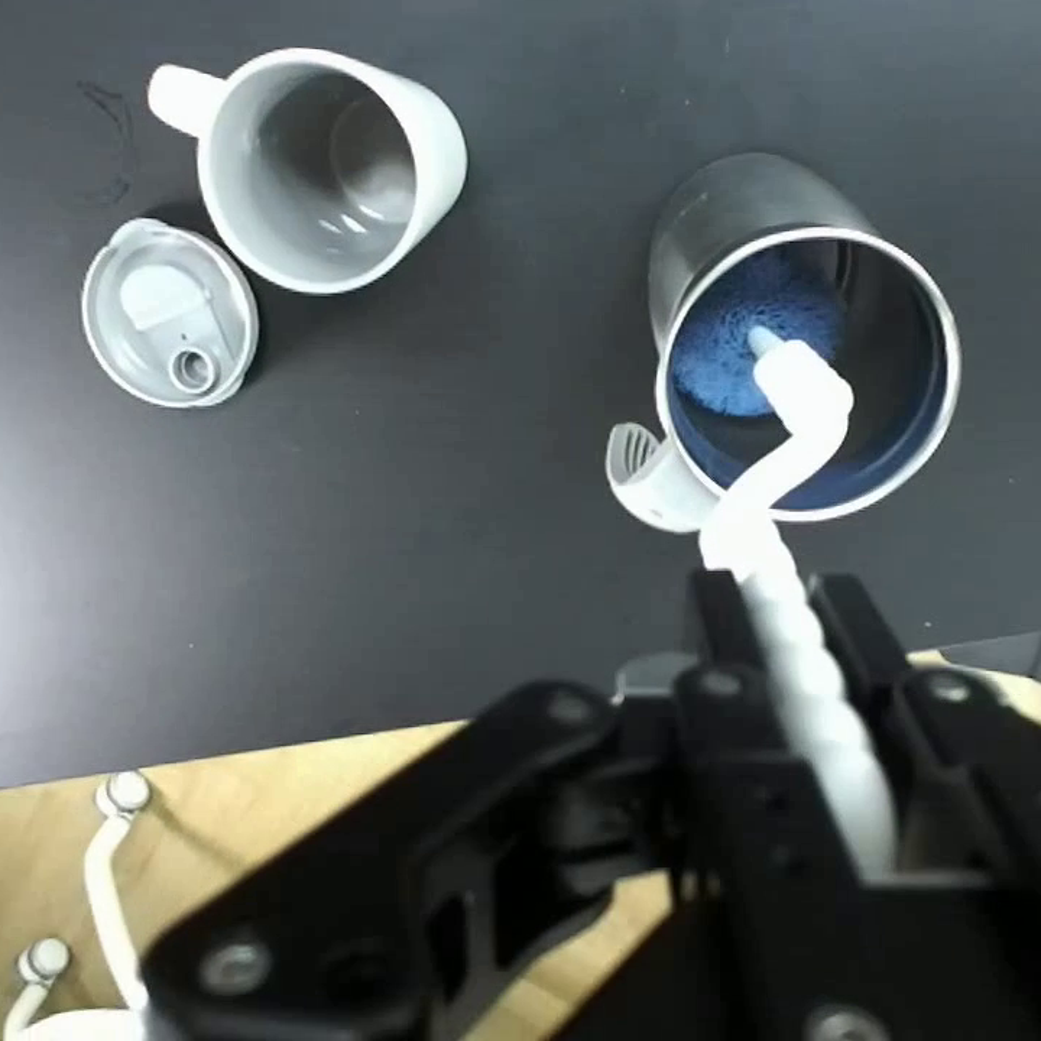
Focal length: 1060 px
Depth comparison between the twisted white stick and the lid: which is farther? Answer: the lid
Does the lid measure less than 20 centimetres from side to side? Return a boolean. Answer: true
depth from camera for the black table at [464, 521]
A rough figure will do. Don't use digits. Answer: fifty-eight centimetres
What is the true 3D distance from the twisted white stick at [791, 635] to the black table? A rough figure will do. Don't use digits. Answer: forty-four centimetres
